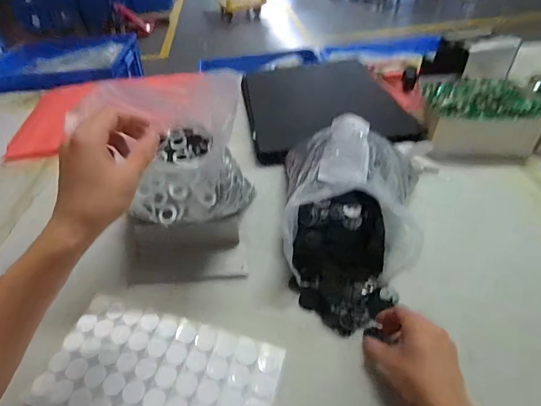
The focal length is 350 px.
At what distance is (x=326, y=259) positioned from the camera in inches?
21.31

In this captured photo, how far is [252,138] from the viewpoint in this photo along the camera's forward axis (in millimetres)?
845

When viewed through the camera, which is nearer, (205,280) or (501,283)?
(205,280)

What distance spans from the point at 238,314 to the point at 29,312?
0.939 ft

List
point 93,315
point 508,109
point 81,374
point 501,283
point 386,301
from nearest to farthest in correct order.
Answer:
point 81,374, point 93,315, point 386,301, point 501,283, point 508,109

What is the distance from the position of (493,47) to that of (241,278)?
0.806m

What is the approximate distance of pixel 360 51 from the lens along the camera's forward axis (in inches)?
57.85

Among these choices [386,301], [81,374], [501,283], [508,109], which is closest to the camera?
[81,374]

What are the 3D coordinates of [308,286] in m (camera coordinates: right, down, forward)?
(0.054, 0.125, 0.528)

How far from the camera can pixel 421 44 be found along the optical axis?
150.0 cm

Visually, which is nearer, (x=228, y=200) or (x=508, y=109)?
(x=228, y=200)

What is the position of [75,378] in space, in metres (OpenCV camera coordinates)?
(-0.244, 0.220, 0.407)

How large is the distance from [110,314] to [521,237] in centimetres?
68.3

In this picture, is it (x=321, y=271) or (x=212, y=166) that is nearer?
(x=212, y=166)

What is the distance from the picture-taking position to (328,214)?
1.832ft

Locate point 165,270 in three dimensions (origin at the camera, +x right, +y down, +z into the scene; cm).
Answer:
(-17.3, 11.1, 54.9)

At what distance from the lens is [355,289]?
20.41 inches

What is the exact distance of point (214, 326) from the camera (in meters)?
0.474

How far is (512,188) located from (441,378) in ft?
1.746

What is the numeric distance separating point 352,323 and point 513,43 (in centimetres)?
79.4

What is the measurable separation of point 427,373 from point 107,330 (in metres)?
0.396

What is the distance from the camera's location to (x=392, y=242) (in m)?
0.517

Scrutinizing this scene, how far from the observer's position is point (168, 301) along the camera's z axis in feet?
1.651
